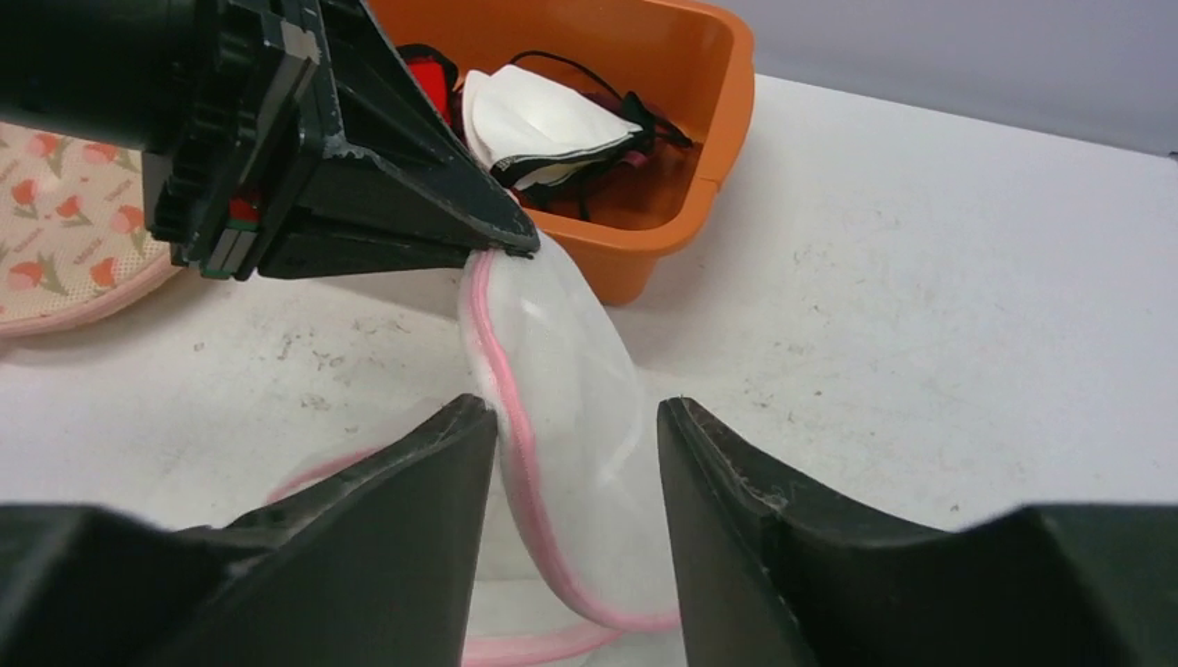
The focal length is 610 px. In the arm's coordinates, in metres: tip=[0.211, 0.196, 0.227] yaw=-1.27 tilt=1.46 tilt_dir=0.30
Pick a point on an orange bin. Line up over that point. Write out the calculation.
Orange bin: pixel (664, 47)
Going straight down, the gripper lands at: (572, 450)
Error right in the image ≈ 0.071 m
Error up in the image ≈ 0.416 m
Image right, in the arm's axes = (cos(yaw), sin(yaw)) = (cos(-1.27), sin(-1.27)) = (0.296, -0.955)
Image up, in the arm's axes = (-sin(yaw), cos(yaw)) = (0.955, 0.296)
Move = error right × image right + error up × image up = 0.071 × (0.296, -0.955) + 0.416 × (0.955, 0.296) = (0.418, 0.055) m
New position = tip + move = (0.211, 0.196) + (0.418, 0.055) = (0.629, 0.251) m
Distance to move = √(0.418² + 0.055²) = 0.422 m
Lined up already (within 0.02 m)? 0.422 ≥ 0.02, so no
